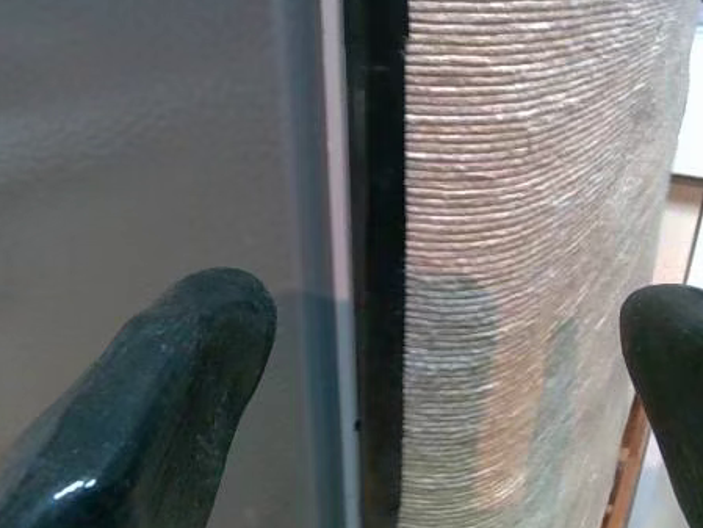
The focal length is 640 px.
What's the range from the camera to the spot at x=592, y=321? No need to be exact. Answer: 0.18 meters
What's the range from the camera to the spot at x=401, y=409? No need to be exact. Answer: 0.14 meters
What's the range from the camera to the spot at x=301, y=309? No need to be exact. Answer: 0.13 meters
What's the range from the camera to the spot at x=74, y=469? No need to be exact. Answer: 0.06 meters
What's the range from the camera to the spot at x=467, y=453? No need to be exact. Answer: 0.15 meters
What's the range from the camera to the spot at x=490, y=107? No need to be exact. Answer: 0.11 meters
